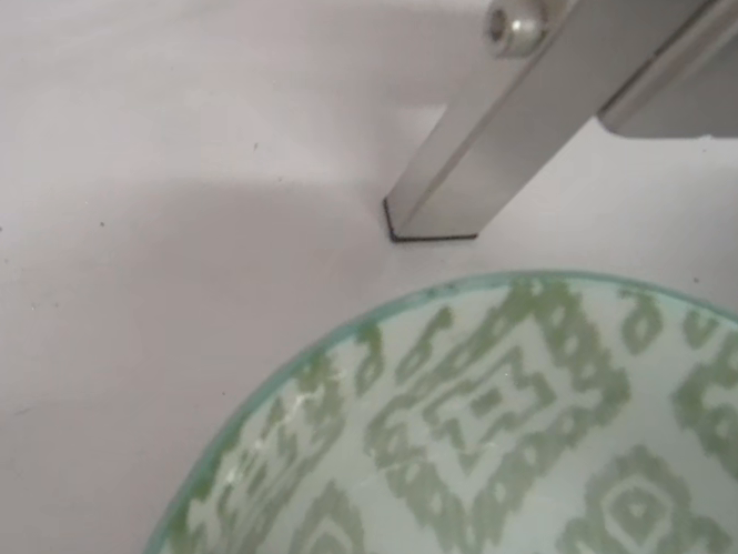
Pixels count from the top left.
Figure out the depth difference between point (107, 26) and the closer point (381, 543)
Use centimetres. 3.1
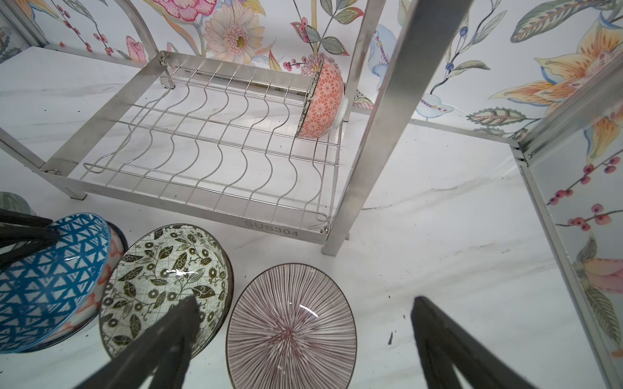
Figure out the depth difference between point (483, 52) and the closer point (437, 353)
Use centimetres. 30.3
